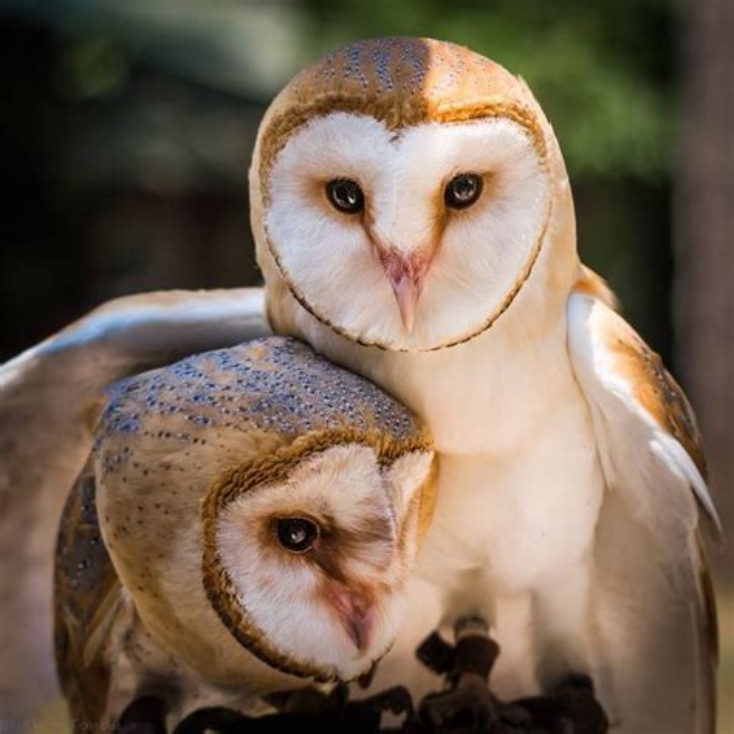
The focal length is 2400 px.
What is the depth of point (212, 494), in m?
0.726
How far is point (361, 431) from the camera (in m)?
0.732
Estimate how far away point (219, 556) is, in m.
0.730
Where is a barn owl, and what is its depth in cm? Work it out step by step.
Position in the image: (236, 533)
Opposite edges: (65, 691), (387, 397)
Span in the image = sqrt((387 - 65)^2 + (691 - 397)^2) = 436 px
True span: about 13.5 cm
Distance from the camera = focal length * true span / span in the image = 2400 * 13.5 / 436 = 74.3 cm
